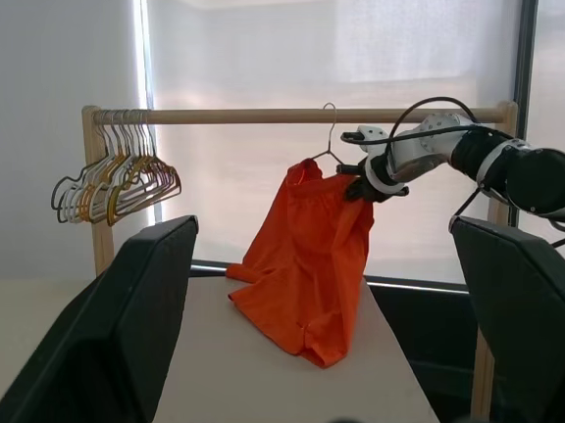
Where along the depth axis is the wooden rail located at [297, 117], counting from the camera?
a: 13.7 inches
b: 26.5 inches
b
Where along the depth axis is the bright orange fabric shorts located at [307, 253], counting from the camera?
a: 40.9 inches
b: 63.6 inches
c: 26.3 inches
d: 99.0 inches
c
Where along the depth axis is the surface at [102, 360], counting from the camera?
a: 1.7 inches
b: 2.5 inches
b
